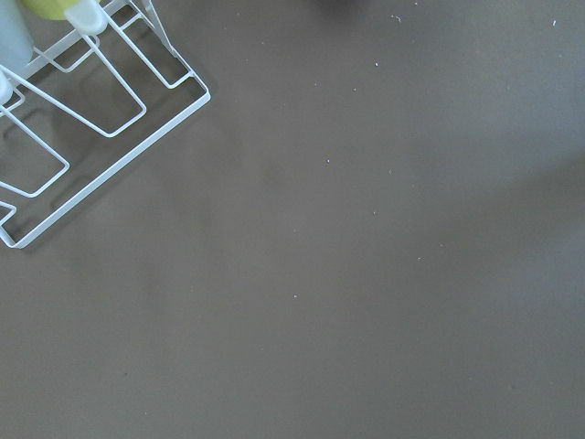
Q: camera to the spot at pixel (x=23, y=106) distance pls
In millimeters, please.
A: 400
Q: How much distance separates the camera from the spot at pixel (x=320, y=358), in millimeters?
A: 385
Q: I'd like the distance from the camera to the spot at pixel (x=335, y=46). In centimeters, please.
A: 42.3
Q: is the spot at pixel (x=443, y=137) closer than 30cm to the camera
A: No
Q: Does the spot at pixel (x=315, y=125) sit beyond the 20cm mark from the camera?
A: Yes
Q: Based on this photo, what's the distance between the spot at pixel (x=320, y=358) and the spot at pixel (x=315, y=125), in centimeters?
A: 21.8
